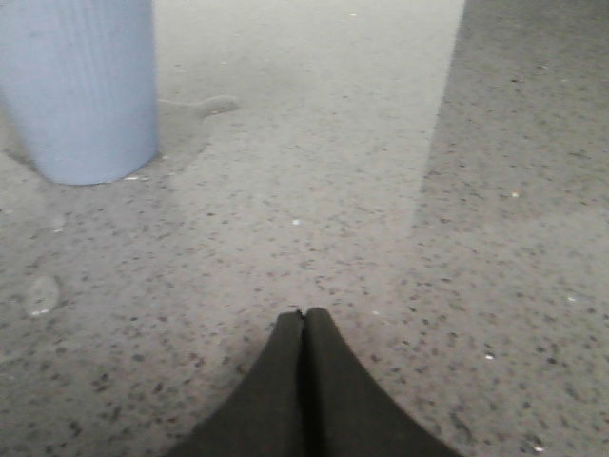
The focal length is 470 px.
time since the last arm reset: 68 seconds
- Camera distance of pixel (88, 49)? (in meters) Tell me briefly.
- The scene depth at pixel (88, 49) is 0.172 meters.
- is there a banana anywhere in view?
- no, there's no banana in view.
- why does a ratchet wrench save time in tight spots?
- it lets you keep turning a bolt by swinging the handle back and forth without lifting the wrench off.
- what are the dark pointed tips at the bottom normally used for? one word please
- gripping
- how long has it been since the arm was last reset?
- it's been 68 seconds since the last arm reset.
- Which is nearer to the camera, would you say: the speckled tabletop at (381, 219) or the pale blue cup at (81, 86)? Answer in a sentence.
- Of the speckled tabletop at (381, 219) and the pale blue cup at (81, 86), nearest the camera position is the pale blue cup.
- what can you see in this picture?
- there's a pale blue cup-like object on a speckled stone-look surface, with dark gripper tips at the bottom edge.
